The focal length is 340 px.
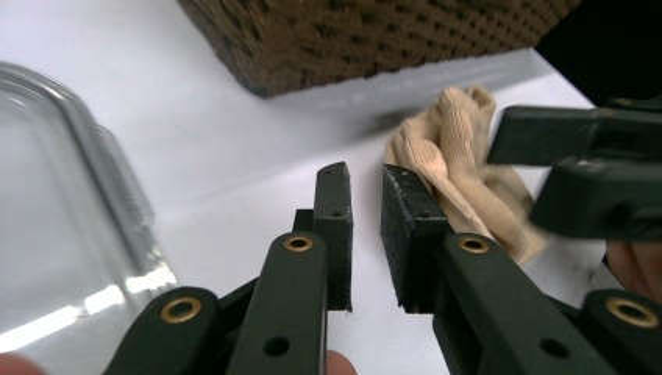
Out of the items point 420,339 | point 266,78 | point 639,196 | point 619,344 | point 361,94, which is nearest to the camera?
point 619,344

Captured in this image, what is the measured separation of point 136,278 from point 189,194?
35 millimetres

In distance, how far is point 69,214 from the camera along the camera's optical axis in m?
0.100

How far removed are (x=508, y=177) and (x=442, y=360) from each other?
0.077m

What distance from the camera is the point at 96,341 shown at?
3.42 inches

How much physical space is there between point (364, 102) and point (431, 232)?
14.0 cm

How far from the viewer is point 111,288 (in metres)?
0.095

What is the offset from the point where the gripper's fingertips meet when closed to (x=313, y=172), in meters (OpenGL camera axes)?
(-0.018, 0.009, -0.042)

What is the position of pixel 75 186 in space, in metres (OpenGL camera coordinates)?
(-0.079, 0.000, -0.105)

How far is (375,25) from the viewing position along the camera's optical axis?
6.88 inches

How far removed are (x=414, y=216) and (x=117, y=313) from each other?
8.3 cm

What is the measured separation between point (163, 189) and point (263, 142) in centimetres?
4.7

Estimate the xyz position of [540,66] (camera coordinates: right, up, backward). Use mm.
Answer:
(234, 135, -375)

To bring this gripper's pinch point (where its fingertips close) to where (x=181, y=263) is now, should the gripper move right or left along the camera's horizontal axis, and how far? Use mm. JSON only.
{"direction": "left", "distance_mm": 58}

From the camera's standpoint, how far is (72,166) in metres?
0.107

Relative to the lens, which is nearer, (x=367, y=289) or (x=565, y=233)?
(x=565, y=233)

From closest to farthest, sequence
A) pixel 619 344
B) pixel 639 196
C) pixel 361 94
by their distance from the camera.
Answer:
pixel 619 344, pixel 639 196, pixel 361 94

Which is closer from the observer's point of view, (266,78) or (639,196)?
(639,196)

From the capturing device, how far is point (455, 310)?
0.067m

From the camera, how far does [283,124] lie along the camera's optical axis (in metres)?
0.162

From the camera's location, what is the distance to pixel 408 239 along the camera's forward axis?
2.86 inches

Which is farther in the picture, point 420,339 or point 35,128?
point 420,339

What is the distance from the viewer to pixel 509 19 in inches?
11.18

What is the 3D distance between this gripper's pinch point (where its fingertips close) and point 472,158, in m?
0.051

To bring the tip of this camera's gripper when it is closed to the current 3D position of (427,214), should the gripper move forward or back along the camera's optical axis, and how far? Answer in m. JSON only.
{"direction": "back", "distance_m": 0.039}

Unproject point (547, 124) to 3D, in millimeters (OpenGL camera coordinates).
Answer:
(81, 24, -126)

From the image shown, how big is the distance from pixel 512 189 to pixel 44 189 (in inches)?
6.42
